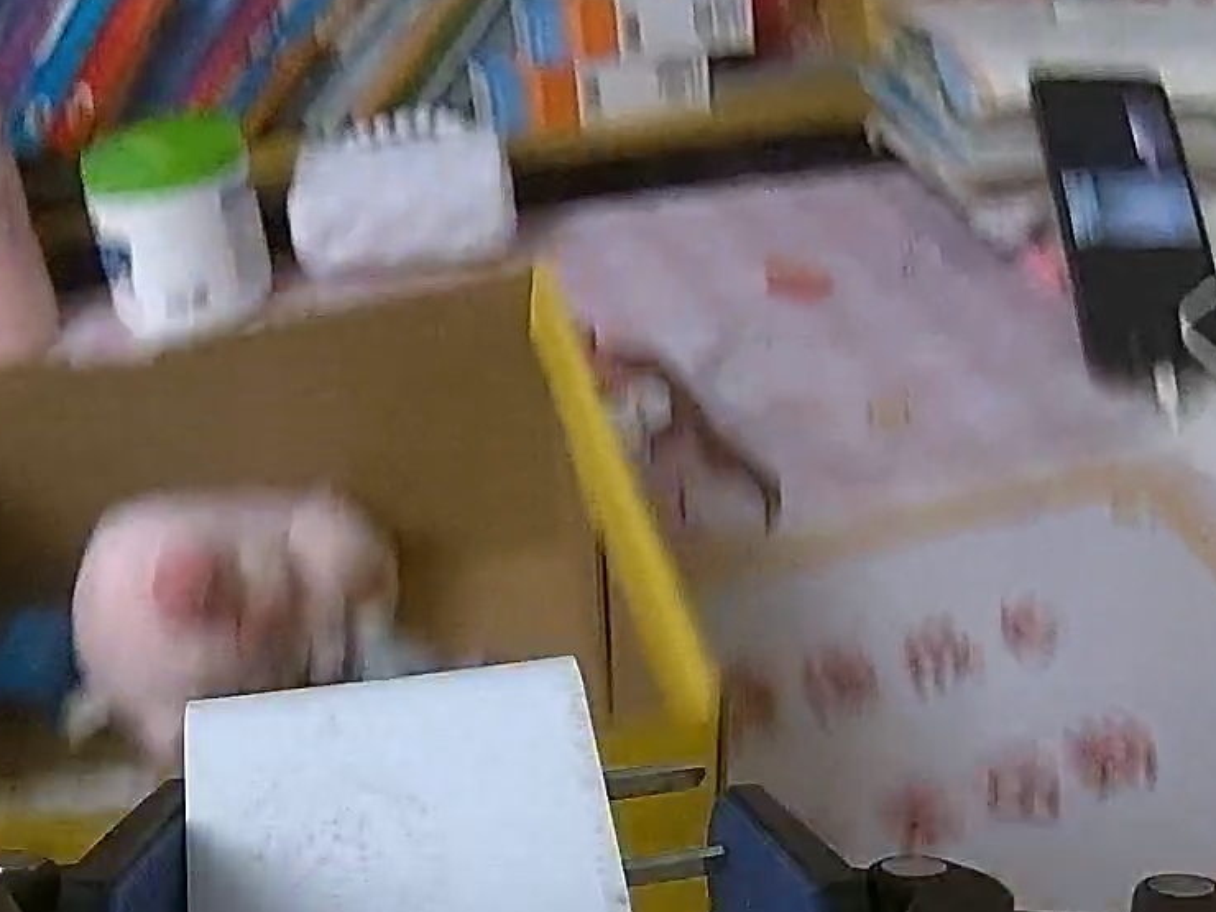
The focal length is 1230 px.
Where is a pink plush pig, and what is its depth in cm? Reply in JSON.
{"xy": [194, 592], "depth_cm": 35.1}
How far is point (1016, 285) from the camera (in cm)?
59.1
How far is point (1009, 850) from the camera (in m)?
0.32
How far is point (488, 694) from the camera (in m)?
0.13
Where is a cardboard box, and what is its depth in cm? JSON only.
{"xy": [451, 408], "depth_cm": 42.2}
